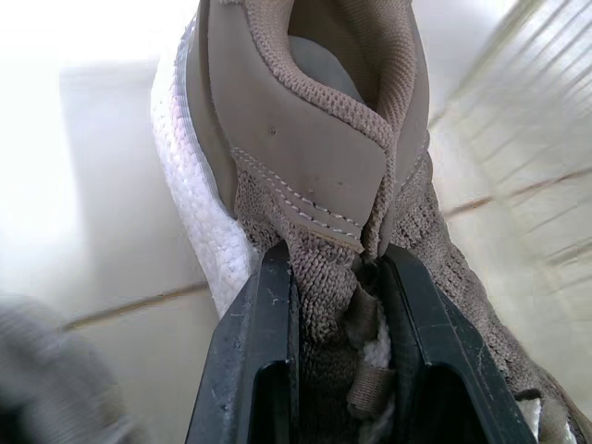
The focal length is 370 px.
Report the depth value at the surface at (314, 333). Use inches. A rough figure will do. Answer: about 3 in
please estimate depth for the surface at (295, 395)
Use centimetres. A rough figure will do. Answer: about 6 cm
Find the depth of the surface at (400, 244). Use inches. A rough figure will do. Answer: about 4 in
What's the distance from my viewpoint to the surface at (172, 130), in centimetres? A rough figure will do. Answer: about 12 cm
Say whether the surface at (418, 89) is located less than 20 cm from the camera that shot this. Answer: yes
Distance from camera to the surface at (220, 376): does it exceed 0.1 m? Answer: no
